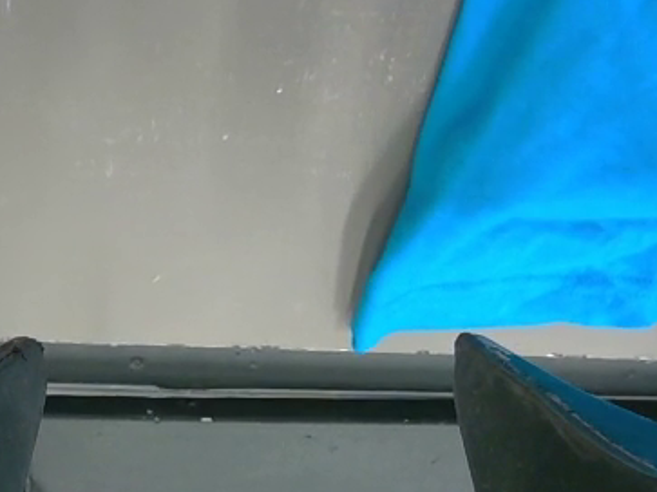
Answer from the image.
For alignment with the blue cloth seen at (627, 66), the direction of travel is right.
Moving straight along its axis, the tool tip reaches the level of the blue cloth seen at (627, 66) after 10.6 centimeters.
